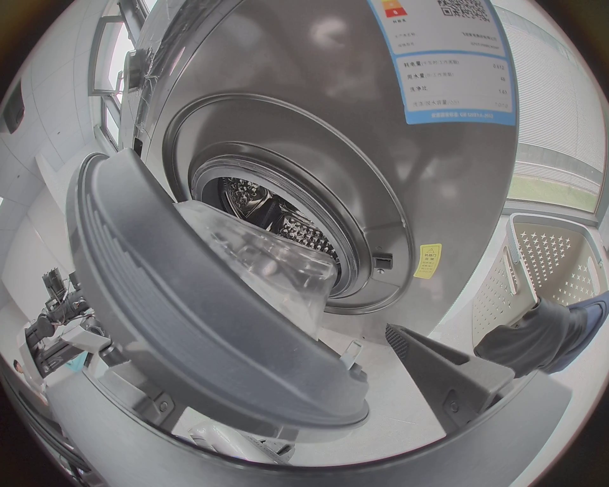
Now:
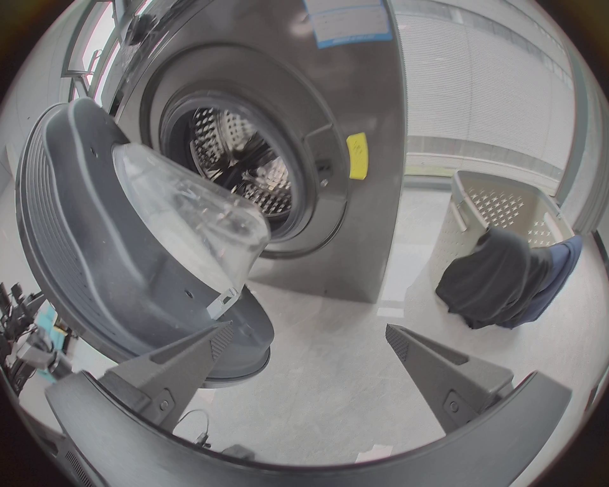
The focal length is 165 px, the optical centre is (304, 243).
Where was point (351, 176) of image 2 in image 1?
[415, 275]
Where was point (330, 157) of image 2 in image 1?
[392, 252]
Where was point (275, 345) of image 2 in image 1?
hidden
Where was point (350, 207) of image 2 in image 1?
[405, 293]
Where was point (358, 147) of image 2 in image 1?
[431, 255]
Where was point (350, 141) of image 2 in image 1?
[424, 249]
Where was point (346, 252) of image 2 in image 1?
[392, 318]
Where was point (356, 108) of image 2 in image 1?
[441, 215]
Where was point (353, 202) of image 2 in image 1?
[410, 291]
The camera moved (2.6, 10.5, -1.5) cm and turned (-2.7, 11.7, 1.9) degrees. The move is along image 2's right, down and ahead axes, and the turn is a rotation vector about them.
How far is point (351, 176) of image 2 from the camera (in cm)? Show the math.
In image 1: (415, 275)
Lens distortion: too large to triangulate
Estimated depth ≈ 19.2 cm
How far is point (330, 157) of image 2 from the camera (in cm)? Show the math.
In image 1: (392, 252)
Lens distortion: too large to triangulate
Estimated depth ≈ 18.5 cm
